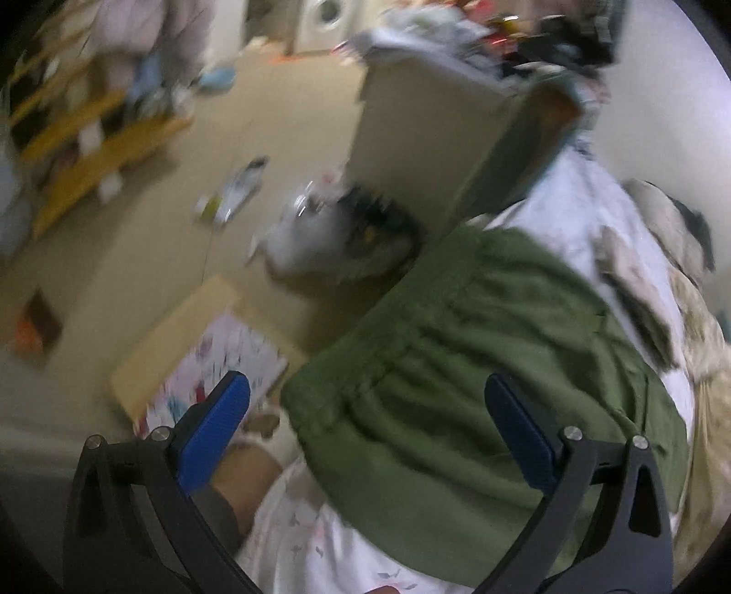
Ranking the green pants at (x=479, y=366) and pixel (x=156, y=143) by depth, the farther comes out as pixel (x=156, y=143).
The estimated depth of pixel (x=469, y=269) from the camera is 10 inches.
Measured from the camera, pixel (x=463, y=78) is 16 inches away.
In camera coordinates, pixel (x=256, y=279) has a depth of 28 inches.
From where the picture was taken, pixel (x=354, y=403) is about 7 inches away.
